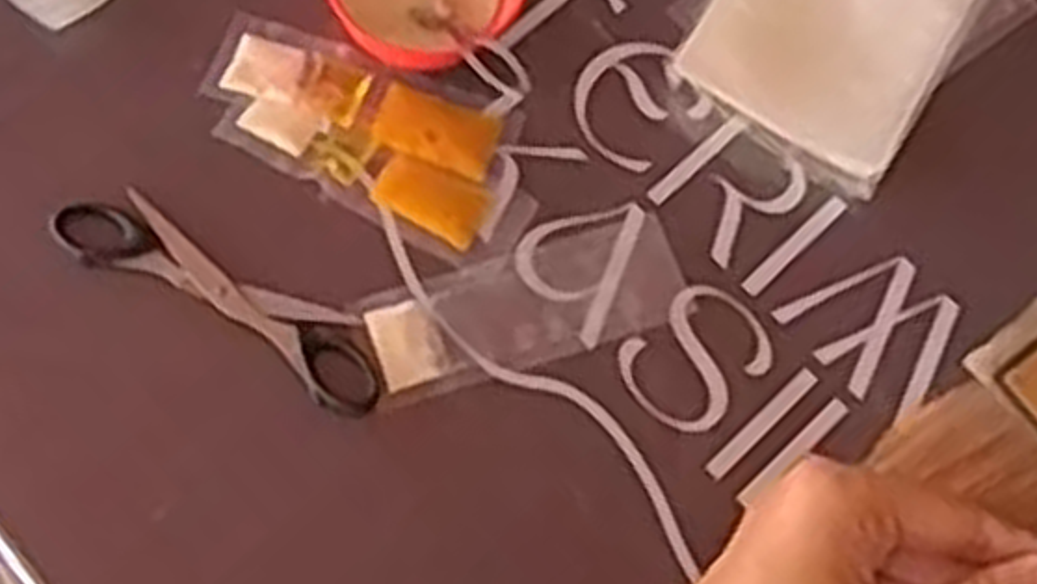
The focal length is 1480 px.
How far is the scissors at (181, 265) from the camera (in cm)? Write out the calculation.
Edges: (66, 205), (386, 393)
Real span across the view: about 17.5 cm
Span in the image = sqrt((386 - 66)^2 + (393 - 205)^2) = 371 px
Distance from the camera = focal length * real span / span in the image = 1480 * 17.5 / 371 = 69.8 cm
